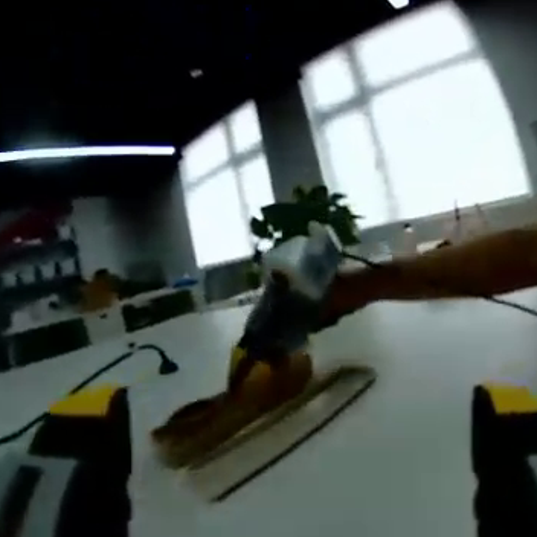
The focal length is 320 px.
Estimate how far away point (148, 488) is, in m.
0.19
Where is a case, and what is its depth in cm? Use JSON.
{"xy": [292, 421], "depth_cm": 29.1}
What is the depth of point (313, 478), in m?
0.20
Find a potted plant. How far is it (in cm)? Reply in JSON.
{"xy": [302, 212], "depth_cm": 105.8}
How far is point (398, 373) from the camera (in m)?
0.35
